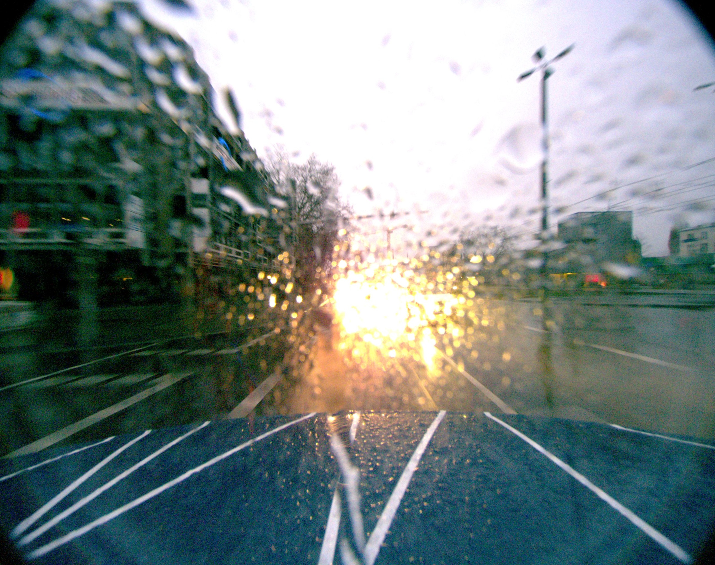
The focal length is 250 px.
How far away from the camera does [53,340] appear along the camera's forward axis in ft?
28.0

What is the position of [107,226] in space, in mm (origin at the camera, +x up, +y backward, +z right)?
(4326, -18661, -18657)

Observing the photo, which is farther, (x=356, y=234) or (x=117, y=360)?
(x=356, y=234)

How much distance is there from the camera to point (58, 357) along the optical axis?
6.76 meters

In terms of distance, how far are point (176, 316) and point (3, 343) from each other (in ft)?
18.3

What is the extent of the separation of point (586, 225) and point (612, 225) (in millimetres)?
4764

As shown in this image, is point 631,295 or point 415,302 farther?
point 631,295

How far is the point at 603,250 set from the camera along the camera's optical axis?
44945mm

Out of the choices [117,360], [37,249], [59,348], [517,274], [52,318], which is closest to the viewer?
[117,360]

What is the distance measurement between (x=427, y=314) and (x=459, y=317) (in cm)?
167

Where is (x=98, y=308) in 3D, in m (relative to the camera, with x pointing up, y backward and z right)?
(-1.70, -18.59, -19.27)

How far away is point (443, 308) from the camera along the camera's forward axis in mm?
11321

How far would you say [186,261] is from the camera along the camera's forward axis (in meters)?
18.9

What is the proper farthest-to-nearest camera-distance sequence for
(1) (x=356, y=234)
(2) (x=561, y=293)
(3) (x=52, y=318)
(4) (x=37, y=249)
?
(1) (x=356, y=234) > (2) (x=561, y=293) > (4) (x=37, y=249) > (3) (x=52, y=318)

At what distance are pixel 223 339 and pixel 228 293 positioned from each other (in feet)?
69.2

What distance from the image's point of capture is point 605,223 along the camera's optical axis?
4493 cm

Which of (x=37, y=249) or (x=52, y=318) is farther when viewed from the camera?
(x=37, y=249)

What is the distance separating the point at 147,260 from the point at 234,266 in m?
9.43

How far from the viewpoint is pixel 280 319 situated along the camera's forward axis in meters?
12.9

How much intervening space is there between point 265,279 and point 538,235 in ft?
124

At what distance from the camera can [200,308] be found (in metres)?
17.8

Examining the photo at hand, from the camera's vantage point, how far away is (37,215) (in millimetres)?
16353

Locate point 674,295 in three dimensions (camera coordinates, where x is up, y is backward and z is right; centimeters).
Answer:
(-82, -1970, 2478)
